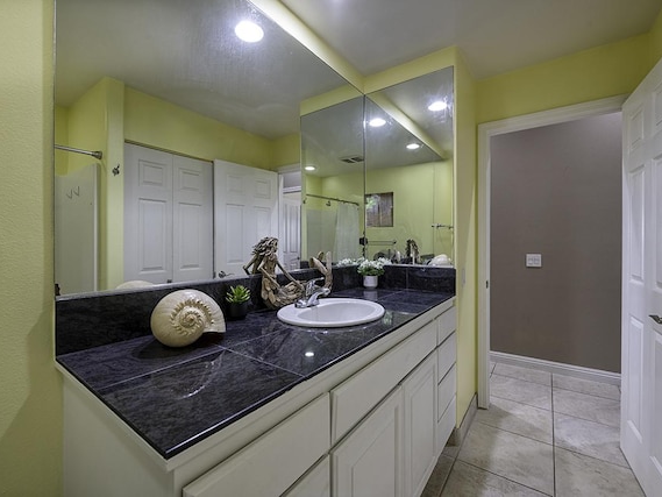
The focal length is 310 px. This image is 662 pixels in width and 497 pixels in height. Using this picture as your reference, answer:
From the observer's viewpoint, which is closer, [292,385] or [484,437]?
[292,385]

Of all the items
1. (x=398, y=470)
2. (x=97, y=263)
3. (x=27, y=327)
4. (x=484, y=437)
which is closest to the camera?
(x=27, y=327)

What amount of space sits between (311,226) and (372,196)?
65 centimetres

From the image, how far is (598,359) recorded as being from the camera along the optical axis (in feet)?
8.60

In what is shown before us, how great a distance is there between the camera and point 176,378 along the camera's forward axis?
0.72 m

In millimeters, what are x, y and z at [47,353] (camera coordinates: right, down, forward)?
(-785, 289, 857)

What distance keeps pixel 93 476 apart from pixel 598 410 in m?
2.95

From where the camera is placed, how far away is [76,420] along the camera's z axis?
808 mm

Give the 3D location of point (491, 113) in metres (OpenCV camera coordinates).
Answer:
(1.13, -0.95, 2.20)

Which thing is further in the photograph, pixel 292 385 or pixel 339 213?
pixel 339 213

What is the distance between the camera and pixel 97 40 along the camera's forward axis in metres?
0.96

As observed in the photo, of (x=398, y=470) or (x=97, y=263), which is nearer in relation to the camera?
(x=97, y=263)

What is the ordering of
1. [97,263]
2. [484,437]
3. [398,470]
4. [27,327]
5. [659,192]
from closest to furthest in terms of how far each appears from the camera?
[27,327] → [97,263] → [398,470] → [659,192] → [484,437]

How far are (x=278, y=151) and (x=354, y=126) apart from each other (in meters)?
0.83

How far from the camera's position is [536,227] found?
2.84m

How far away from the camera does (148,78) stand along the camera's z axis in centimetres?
109

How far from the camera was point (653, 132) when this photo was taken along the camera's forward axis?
1.44 metres

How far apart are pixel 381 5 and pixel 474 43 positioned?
0.66m

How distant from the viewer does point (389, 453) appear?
1103mm

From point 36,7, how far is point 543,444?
9.71 feet

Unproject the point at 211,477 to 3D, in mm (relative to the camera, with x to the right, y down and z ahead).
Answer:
(-208, 397, 539)

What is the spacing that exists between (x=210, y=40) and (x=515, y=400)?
2958mm

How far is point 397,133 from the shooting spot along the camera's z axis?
7.40 ft
